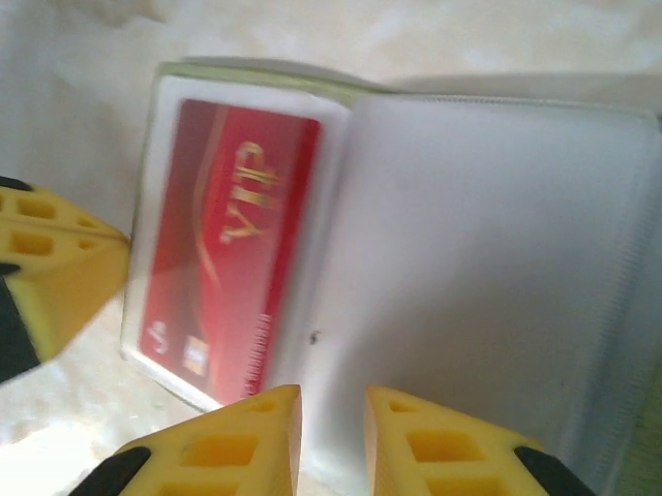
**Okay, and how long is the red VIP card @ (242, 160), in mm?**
84

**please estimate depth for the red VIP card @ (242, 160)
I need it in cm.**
11.4

